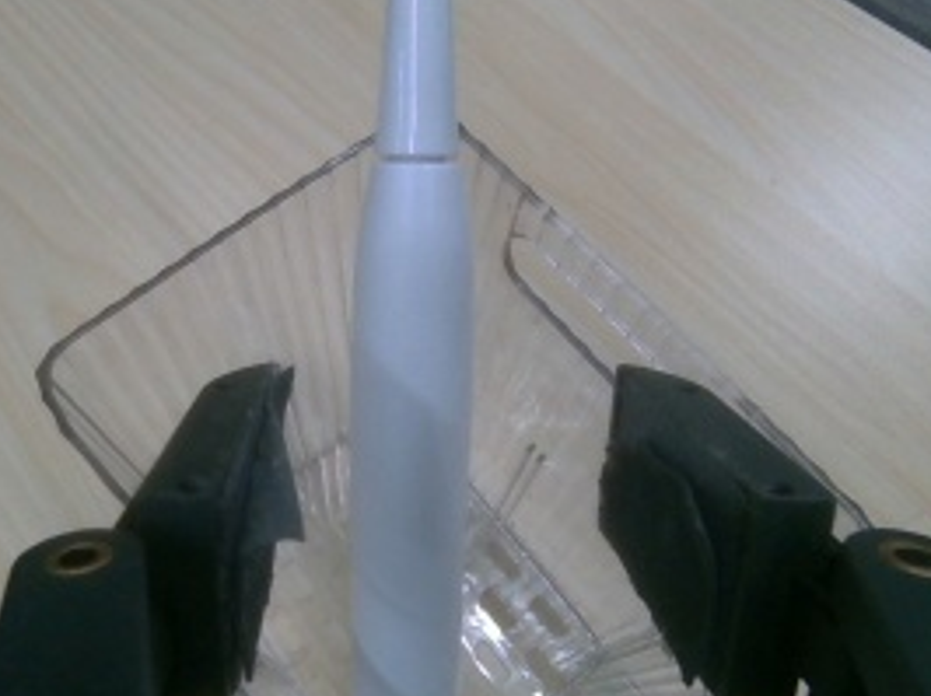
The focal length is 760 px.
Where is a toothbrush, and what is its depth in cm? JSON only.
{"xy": [411, 306], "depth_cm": 13.3}
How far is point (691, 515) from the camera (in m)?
0.080
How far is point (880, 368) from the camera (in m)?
0.255
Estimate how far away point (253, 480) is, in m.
0.081
